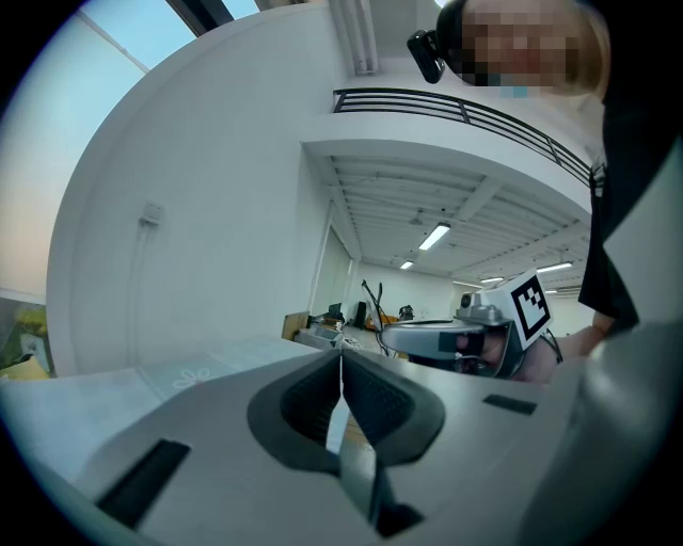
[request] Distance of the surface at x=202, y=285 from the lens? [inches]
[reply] 27.6 in
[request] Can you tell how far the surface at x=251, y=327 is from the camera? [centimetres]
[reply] 112.8 cm
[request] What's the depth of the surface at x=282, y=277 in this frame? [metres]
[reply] 1.457 m
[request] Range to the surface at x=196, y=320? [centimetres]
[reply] 67.9 cm
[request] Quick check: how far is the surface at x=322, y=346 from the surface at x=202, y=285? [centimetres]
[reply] 150.9 cm
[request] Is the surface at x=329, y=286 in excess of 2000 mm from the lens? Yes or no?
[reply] yes
